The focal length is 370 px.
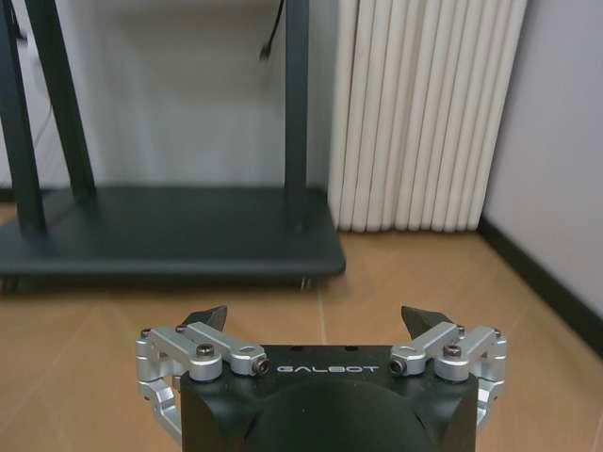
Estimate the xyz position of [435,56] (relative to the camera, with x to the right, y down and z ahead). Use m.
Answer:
(0.294, -0.363, 0.770)

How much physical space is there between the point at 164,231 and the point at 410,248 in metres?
0.567

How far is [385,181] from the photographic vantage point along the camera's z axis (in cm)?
87.6

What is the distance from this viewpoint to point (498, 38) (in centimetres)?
75.0

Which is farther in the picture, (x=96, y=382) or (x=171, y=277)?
(x=171, y=277)

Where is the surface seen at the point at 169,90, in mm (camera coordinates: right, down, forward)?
(-325, -355, 939)

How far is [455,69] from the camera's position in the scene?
2.550ft

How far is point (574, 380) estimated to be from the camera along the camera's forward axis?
540 mm

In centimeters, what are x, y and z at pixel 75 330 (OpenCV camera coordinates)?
(-36.5, 16.9, 60.7)

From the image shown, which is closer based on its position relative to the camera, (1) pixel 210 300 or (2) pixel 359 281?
(1) pixel 210 300

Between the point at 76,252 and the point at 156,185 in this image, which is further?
the point at 156,185

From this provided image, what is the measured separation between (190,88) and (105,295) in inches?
21.62

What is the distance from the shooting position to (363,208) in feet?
2.948

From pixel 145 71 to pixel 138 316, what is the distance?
2.050 ft

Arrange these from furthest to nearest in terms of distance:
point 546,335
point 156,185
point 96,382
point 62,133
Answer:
point 156,185 > point 62,133 > point 546,335 > point 96,382

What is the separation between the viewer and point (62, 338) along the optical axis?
0.590m

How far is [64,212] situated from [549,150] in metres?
1.028

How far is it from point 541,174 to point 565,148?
7.6 centimetres

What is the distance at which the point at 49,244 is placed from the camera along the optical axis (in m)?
0.698

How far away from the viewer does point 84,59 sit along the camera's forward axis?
90.9 centimetres

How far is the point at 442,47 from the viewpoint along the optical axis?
2.498ft

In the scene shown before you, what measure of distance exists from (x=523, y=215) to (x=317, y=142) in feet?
1.693

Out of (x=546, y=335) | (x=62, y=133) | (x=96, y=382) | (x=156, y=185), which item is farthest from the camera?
(x=156, y=185)
